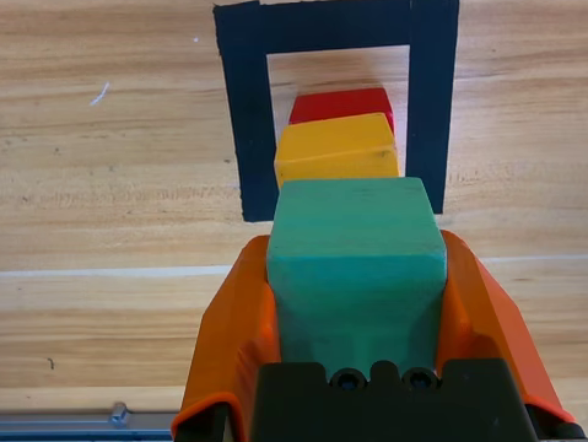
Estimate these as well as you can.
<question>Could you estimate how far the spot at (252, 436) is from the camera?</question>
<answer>That's 2.7 inches.</answer>
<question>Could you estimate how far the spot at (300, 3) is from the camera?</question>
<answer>That's 7.9 inches.</answer>
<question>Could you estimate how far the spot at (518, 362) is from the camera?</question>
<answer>That's 3.4 inches.</answer>
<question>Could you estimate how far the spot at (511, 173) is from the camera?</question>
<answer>That's 9.0 inches.</answer>
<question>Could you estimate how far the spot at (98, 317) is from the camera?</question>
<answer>That's 11.5 inches.</answer>
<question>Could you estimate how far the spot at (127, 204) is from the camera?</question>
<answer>That's 10.0 inches.</answer>
